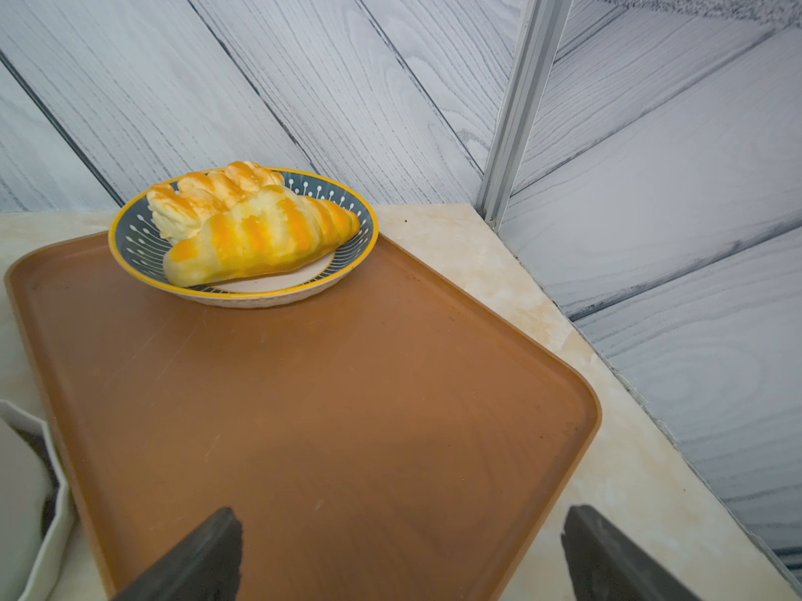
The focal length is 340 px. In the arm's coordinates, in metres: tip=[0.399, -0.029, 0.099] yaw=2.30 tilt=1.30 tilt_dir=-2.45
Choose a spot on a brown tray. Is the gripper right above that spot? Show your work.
Brown tray: pixel (388, 430)
Where the gripper would land: (385, 588)
Offset right in the image ≈ -0.002 m
Offset up in the image ≈ 0.074 m
Image right, in the arm's axes = (cos(yaw), sin(yaw)) = (cos(2.30), sin(2.30)) = (-0.666, 0.746)
Image up, in the arm's axes = (-sin(yaw), cos(yaw)) = (-0.746, -0.666)
Move = offset right * image right + offset up * image up = -0.002 * (-0.666, 0.746) + 0.074 * (-0.746, -0.666) = (-0.054, -0.051) m
Goal = tip + move = (0.399, -0.029) + (-0.054, -0.051) = (0.345, -0.080) m
Distance to move = sqrt((-0.054)^2 + (-0.051)^2) = 0.074 m
Lined up (within 0.02 m)? 0.074 >= 0.02, so no
